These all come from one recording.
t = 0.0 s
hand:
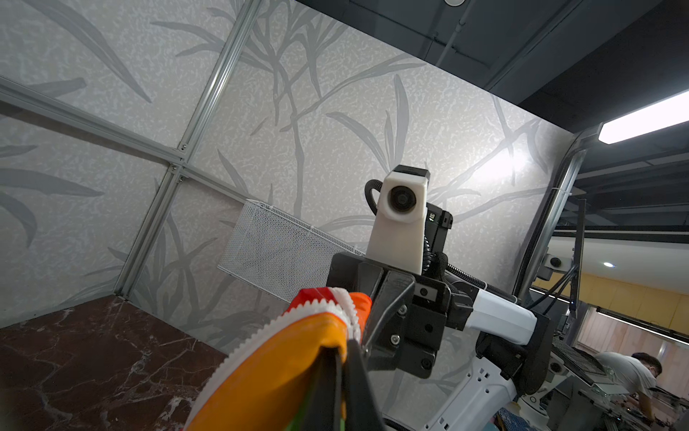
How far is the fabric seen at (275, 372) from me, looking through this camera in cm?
8.6 centimetres
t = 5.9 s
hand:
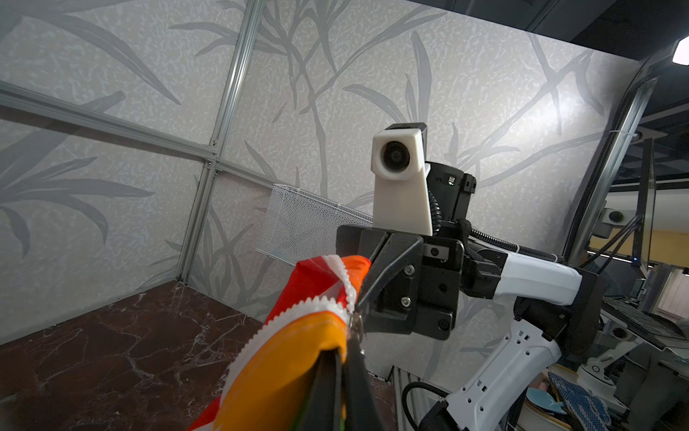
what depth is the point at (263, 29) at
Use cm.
73.8 centimetres
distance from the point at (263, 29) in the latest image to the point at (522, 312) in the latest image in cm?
93.8 centimetres
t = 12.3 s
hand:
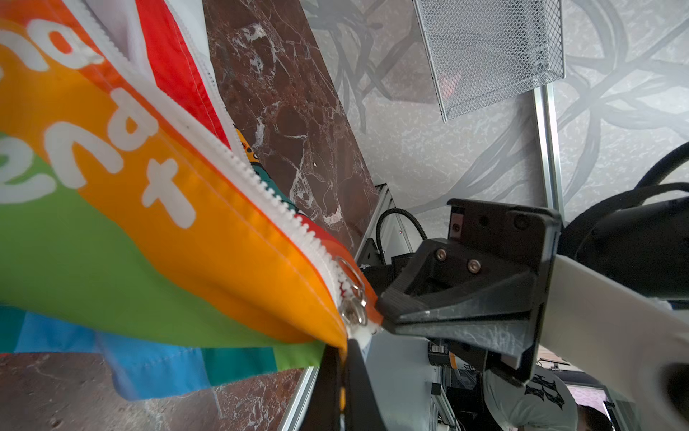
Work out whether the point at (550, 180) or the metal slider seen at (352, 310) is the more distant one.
the point at (550, 180)
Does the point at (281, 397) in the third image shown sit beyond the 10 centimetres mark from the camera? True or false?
true
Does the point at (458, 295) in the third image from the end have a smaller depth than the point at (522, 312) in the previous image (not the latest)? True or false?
true
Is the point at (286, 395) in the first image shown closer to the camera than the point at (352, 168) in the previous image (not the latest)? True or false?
true
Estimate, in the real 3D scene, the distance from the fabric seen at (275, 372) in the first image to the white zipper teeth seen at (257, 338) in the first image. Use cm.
1.5 centimetres
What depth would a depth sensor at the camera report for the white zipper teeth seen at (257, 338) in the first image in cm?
9.6 centimetres
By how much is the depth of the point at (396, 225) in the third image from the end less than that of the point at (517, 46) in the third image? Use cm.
23.1 centimetres
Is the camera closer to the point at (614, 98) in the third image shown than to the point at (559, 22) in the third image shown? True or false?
false
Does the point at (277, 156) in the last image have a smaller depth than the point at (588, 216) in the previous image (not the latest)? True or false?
true
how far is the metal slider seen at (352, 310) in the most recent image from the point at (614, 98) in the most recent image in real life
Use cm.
65.4 centimetres
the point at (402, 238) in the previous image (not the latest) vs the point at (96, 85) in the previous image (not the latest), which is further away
the point at (96, 85) in the previous image (not the latest)
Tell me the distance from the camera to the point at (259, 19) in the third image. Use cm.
36.6 centimetres
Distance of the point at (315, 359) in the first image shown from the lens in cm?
9.2 centimetres
